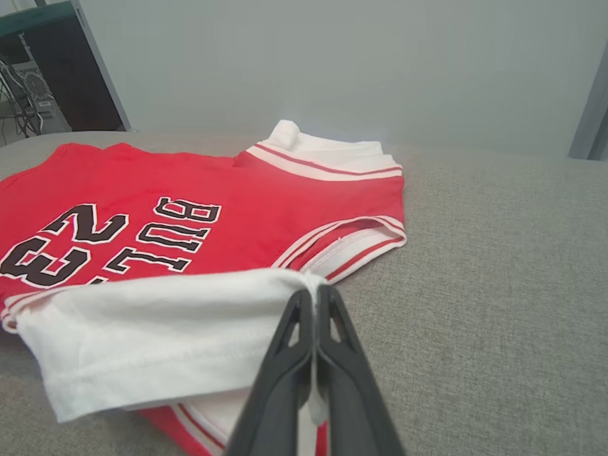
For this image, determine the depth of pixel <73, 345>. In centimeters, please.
Close to 12.8 centimeters.
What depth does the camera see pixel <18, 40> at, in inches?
Close to 38.7 inches.
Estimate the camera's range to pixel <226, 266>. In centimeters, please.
Roughly 23.5 centimeters from the viewpoint.
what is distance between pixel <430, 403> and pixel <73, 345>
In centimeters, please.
Straight line: 15.1 centimeters.
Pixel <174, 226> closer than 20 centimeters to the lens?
No.
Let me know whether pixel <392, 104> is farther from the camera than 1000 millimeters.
No.
